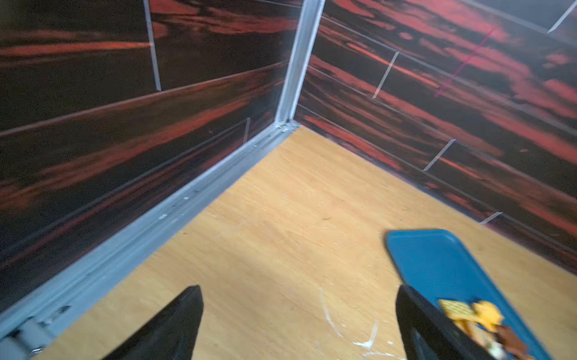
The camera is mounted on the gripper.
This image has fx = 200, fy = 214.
Operator: How far must the arm move sideways so the gripper is aligned with the blue tray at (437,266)? Roughly is fine. Don't use digits.
Robot: Right by two hundred ninety millimetres
Operator: Report the distance the blue tray lies ahead of the fingertips along the gripper's heading. Roughly is fine. Don't use digits.
Robot: Two hundred thirty-three millimetres
